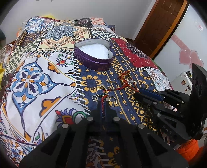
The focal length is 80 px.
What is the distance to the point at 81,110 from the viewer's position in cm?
10.3

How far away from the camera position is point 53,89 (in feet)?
0.361

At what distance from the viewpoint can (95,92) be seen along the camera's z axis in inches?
5.63

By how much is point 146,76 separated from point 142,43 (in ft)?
6.288

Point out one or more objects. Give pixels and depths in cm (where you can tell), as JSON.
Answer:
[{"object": "thin red thread bracelet", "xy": [102, 101]}, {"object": "purple heart-shaped tin", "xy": [93, 60], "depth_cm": 15.7}, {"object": "wooden door", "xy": [159, 26], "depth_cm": 105.8}]

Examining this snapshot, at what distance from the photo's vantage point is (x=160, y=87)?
0.188 m

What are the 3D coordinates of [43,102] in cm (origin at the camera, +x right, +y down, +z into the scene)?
(-8.1, 2.6, 8.3)

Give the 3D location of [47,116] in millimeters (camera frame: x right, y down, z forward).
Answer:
(-68, 40, 72)

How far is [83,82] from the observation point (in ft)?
0.486

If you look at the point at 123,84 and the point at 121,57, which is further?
the point at 121,57

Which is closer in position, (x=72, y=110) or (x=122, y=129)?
(x=122, y=129)

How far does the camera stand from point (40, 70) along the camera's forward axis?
0.115 meters

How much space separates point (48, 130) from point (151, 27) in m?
2.127

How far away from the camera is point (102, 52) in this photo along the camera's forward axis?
18.7cm

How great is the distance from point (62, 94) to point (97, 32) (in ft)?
0.945

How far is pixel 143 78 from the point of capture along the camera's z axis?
7.47 inches

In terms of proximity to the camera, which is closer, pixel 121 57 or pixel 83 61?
pixel 83 61

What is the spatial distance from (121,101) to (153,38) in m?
1.896
